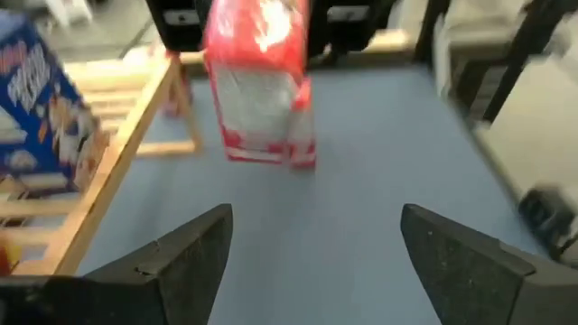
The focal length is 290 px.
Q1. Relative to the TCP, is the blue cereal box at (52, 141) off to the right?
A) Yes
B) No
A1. B

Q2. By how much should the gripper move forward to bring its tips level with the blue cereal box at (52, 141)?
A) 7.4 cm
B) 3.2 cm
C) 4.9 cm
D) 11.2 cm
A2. D

